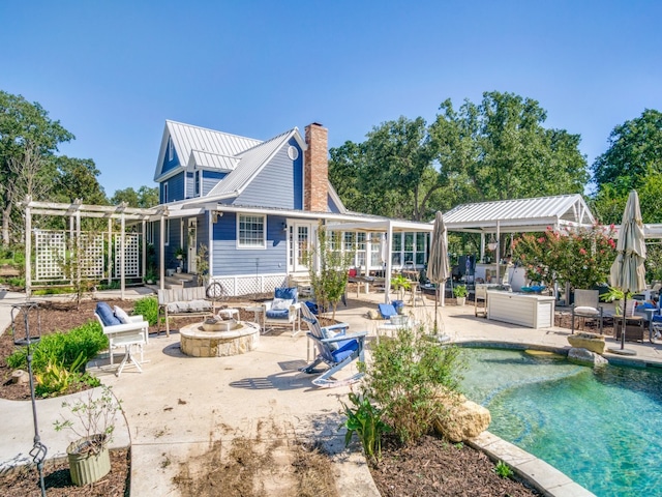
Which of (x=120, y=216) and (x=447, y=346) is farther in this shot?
(x=120, y=216)

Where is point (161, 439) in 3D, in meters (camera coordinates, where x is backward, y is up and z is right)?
(-3.62, -1.86, -1.65)

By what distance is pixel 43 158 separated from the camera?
36969 mm

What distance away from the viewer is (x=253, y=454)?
133 inches

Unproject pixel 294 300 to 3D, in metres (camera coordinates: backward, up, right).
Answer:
(-8.78, -1.23, -0.87)

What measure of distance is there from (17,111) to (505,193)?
4527 centimetres

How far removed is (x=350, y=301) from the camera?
500 inches

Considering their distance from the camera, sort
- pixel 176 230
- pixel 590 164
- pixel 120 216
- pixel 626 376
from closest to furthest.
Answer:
1. pixel 626 376
2. pixel 120 216
3. pixel 176 230
4. pixel 590 164

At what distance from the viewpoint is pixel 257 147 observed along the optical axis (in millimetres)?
18859

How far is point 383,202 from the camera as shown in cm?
3016

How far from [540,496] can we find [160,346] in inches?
251

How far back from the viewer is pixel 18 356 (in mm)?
5438

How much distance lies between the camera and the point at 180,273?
601 inches

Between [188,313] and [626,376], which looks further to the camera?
[188,313]

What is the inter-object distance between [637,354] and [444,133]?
60.3 feet

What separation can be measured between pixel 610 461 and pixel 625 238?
16.2 feet

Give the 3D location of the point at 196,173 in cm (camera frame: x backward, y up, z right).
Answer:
(-1778, 359, -646)

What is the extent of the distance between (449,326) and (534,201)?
31.7 feet

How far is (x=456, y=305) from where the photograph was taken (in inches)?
493

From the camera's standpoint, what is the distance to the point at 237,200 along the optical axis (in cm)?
1516

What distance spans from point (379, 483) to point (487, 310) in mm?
8412

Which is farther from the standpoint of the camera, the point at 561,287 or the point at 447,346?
the point at 561,287

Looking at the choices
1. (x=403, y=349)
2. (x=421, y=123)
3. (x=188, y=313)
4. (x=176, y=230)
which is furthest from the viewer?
(x=421, y=123)
